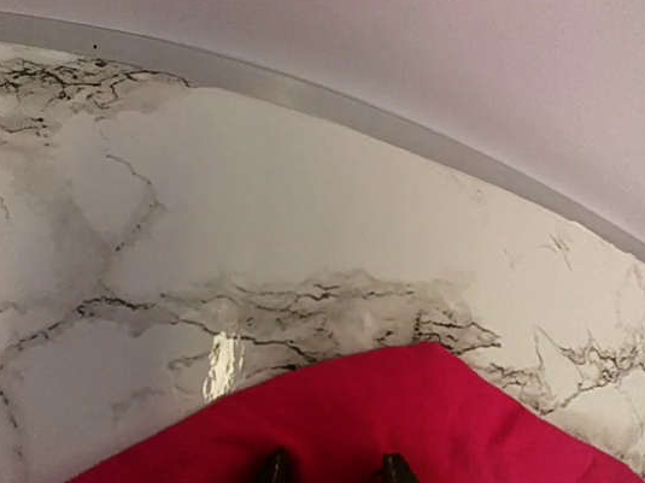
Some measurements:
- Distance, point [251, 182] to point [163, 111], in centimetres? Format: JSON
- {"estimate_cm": 3.6}
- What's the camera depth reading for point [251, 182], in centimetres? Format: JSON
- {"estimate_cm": 11.9}
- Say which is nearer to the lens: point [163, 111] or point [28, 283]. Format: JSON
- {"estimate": "point [28, 283]"}
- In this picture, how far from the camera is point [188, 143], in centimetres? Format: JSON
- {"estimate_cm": 11.5}
